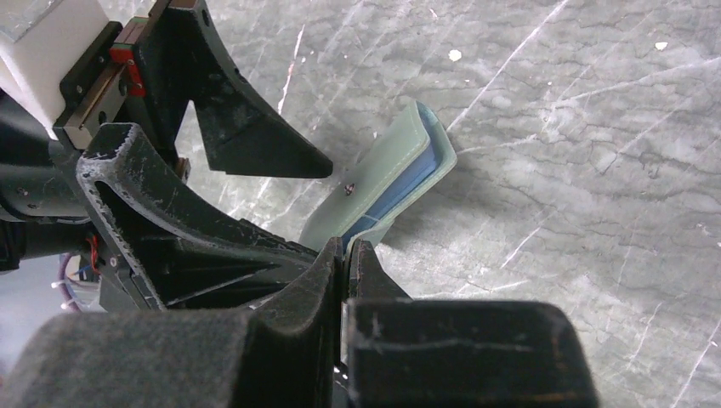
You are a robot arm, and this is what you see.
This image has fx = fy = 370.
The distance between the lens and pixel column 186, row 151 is 0.338m.
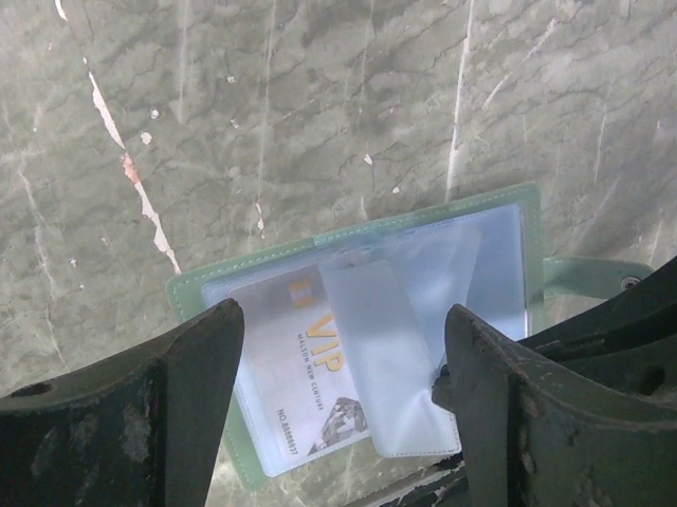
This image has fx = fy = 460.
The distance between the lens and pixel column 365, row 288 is 0.179m.
